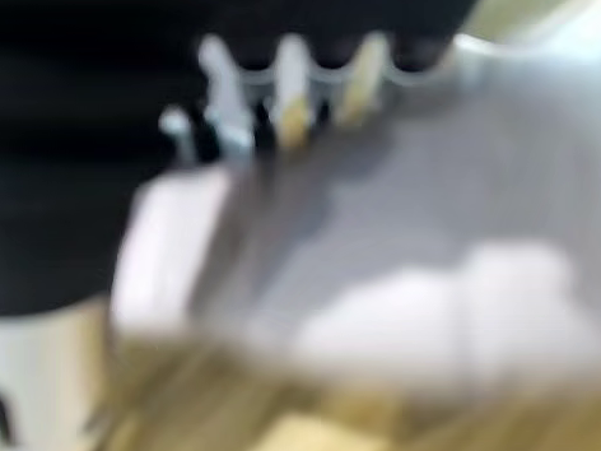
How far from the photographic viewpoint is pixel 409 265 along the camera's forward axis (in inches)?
4.17

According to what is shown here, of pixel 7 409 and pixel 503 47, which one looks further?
pixel 503 47

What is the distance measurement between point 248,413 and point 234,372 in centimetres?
1.4

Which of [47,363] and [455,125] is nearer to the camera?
[47,363]

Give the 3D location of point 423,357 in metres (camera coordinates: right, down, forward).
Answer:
(0.032, 0.034, 0.105)

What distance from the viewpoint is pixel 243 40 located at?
0.070 metres

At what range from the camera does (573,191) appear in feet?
0.343

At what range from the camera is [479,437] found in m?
0.115

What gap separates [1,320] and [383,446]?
0.101m

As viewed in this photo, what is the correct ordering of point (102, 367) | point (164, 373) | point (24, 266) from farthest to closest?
point (164, 373) → point (102, 367) → point (24, 266)

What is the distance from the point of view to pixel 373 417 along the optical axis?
12.0cm

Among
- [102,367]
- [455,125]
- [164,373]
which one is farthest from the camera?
[164,373]

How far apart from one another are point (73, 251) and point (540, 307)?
0.345 feet

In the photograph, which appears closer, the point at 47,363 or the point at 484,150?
the point at 47,363

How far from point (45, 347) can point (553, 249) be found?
11.5cm

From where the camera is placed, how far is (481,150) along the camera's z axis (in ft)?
0.356

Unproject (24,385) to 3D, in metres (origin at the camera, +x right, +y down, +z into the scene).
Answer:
(-0.050, 0.029, 0.074)

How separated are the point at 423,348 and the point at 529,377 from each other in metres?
0.028

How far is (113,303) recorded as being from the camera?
0.081 m

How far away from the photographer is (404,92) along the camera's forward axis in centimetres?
11.3

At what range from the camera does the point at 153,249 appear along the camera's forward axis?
11.5cm

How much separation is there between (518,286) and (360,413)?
5.9 cm

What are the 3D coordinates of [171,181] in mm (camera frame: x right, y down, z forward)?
(-34, -12, 105)
